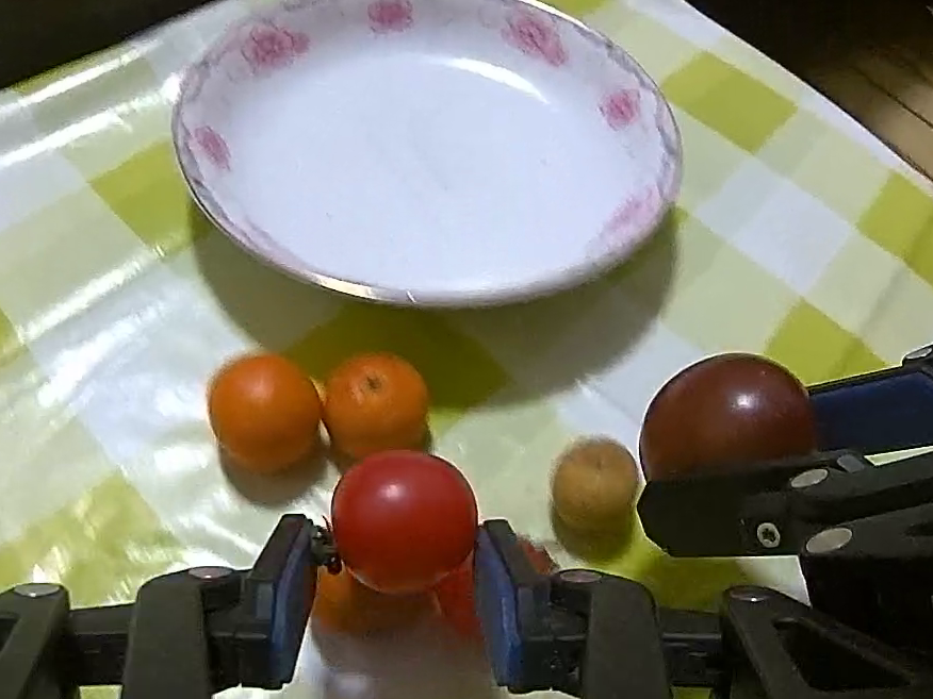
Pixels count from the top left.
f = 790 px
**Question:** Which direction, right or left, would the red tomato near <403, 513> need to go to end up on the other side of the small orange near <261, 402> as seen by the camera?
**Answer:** left

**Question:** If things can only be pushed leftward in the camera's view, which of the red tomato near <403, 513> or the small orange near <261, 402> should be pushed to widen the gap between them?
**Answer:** the small orange

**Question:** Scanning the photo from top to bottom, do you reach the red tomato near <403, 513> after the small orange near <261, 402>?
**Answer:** yes

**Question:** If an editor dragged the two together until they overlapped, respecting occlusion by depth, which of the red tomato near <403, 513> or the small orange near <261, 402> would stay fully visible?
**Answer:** the red tomato

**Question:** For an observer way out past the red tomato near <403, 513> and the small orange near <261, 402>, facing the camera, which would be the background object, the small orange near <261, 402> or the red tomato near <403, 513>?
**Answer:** the red tomato

